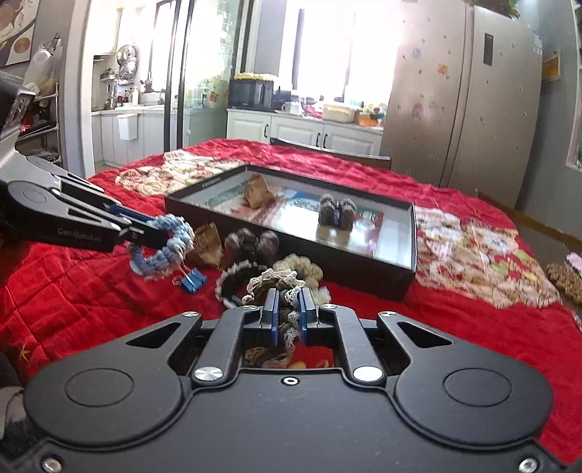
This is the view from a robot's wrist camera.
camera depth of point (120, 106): 2.97 m.
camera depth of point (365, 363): 0.06 m.
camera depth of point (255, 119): 2.11 m.
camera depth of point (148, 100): 3.02 m.
